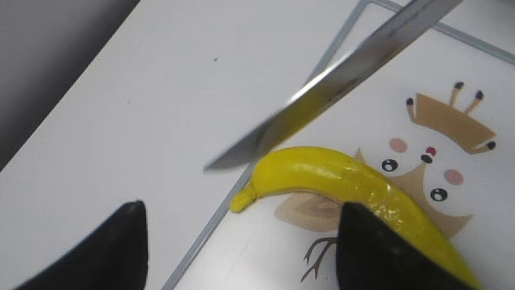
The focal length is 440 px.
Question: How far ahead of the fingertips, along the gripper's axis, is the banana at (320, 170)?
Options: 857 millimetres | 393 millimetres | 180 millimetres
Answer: 180 millimetres

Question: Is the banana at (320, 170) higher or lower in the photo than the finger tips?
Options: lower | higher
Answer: higher

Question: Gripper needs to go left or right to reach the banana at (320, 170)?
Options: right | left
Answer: right

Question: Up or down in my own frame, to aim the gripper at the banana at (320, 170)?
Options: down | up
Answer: down

